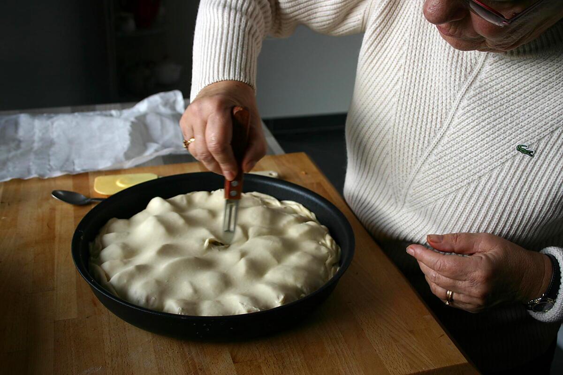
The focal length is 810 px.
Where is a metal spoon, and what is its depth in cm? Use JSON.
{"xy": [73, 197], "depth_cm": 101.6}
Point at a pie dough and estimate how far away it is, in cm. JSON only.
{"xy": [211, 267], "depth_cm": 84.3}
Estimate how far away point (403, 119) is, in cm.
95.6
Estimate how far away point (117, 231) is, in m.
0.904
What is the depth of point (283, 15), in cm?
103.5
